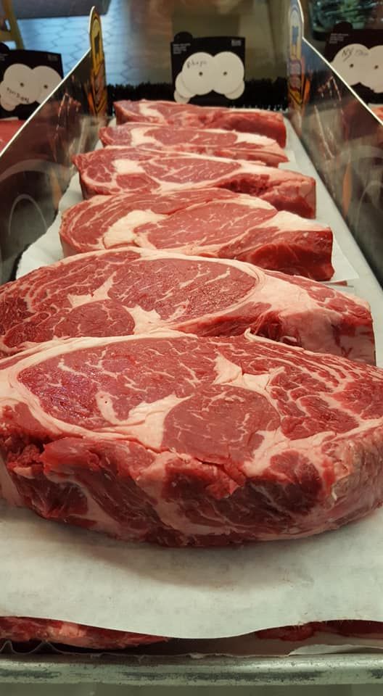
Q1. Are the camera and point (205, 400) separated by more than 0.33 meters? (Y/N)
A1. Y

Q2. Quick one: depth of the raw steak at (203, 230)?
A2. 72.1 centimeters

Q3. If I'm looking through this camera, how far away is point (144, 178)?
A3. 80.6 centimeters

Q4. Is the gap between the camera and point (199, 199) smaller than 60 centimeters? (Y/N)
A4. N

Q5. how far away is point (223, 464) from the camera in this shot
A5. 52.8 centimeters

